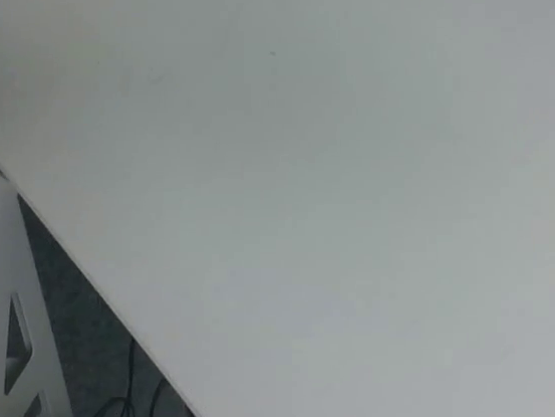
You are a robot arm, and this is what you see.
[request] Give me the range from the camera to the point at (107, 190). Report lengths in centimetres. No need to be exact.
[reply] around 47 cm
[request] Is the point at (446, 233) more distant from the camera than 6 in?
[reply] yep
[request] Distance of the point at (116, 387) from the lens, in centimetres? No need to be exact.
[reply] around 137 cm
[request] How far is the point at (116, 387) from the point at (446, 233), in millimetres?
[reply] around 1051 mm
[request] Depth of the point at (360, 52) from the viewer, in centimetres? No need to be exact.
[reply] around 45 cm
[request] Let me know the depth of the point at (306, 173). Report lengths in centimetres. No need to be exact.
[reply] around 43 cm
